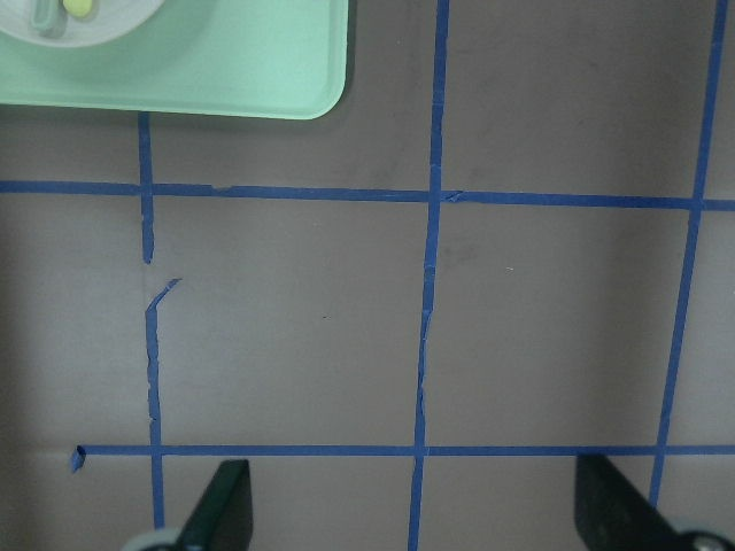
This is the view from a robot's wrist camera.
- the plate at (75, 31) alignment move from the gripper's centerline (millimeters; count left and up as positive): (247, 223)
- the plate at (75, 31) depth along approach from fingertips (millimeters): 280
